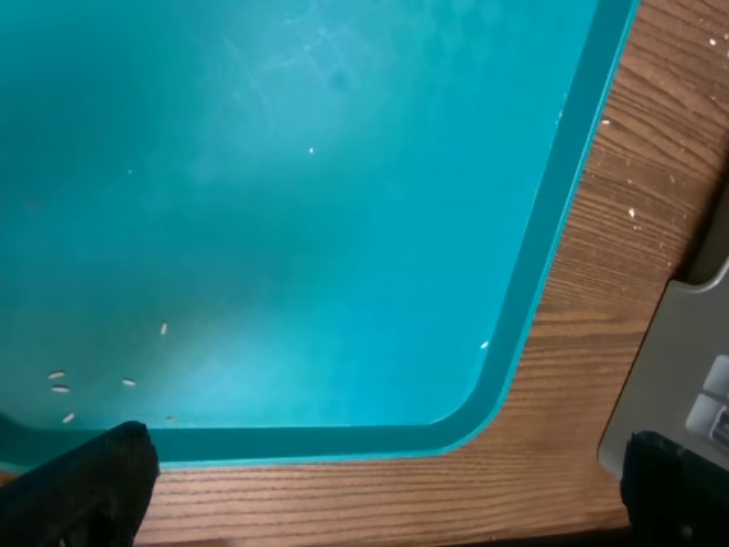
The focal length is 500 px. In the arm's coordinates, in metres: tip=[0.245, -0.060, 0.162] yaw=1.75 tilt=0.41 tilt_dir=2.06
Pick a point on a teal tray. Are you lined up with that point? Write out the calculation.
Teal tray: at (242, 187)
Where the gripper would land: (256, 235)
Error right in the picture ≈ -0.005 m
Error up in the picture ≈ 0.024 m
Picture right, in the arm's axes = (cos(yaw), sin(yaw)) = (cos(1.75), sin(1.75)) = (-0.178, 0.984)
Picture up, in the arm's axes = (-sin(yaw), cos(yaw)) = (-0.984, -0.178)
Move = error right × picture right + error up × picture up = -0.005 × (-0.178, 0.984) + 0.024 × (-0.984, -0.178) = (-0.023, -0.009) m
Target = tip + move = (0.245, -0.060) + (-0.023, -0.009) = (0.222, -0.069) m
Distance to move = √((-0.023)² + (-0.009)²) = 0.025 m
Lined up (within 0.02 m)? 0.025 ≥ 0.02, so no
